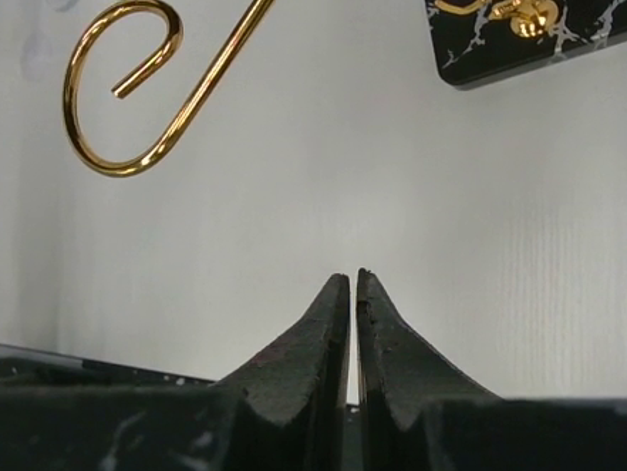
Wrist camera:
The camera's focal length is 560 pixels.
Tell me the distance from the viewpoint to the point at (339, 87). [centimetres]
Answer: Looks like 43.1 centimetres.
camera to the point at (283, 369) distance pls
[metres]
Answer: The camera is 0.086 metres from the point at (283, 369).
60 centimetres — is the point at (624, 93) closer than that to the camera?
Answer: Yes
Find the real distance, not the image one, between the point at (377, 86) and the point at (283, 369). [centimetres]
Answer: ~35.6 centimetres
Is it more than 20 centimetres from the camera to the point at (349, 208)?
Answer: Yes
